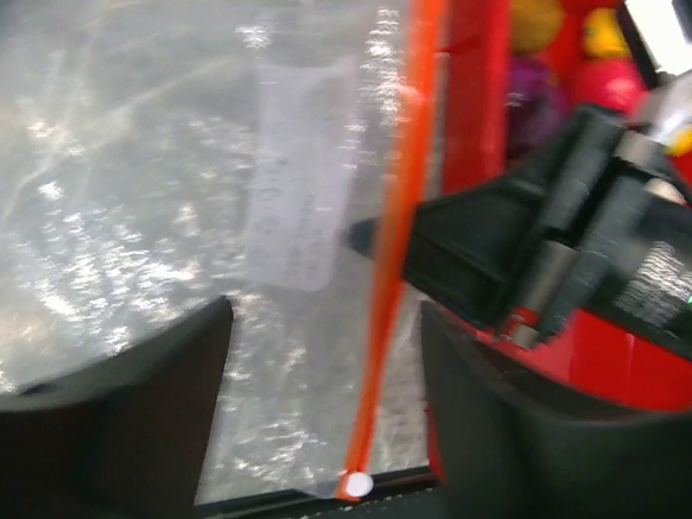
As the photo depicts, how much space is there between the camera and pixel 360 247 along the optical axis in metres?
0.228

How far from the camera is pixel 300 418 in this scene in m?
0.357

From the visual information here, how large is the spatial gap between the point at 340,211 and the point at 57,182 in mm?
183

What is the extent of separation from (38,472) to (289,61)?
1.003 feet

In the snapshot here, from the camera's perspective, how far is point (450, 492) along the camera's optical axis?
0.350ft

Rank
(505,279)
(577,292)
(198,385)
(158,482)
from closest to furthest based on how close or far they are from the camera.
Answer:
(158,482) → (198,385) → (577,292) → (505,279)

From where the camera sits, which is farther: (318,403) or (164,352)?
(318,403)

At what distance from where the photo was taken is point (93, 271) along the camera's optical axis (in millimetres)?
285

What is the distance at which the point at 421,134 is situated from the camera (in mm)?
206

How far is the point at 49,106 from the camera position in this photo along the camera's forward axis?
26.3 cm

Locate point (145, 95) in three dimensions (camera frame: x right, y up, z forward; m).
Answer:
(-0.124, 0.101, 0.283)

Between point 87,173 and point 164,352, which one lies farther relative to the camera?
point 87,173

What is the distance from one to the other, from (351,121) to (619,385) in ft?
1.323

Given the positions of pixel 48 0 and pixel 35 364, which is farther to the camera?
pixel 35 364

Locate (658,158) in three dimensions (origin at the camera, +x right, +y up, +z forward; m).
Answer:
(0.105, 0.034, 0.155)

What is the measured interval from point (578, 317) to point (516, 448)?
44.2 cm

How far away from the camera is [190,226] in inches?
12.00

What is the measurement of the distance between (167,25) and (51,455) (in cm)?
29.0

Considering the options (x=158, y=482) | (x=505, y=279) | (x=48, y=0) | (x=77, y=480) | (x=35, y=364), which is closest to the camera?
(x=77, y=480)

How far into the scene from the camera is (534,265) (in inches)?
7.08

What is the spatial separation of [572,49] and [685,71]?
279 mm

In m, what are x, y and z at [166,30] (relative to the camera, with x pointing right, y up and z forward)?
(-0.111, 0.142, 0.283)

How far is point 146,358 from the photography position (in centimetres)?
9.3
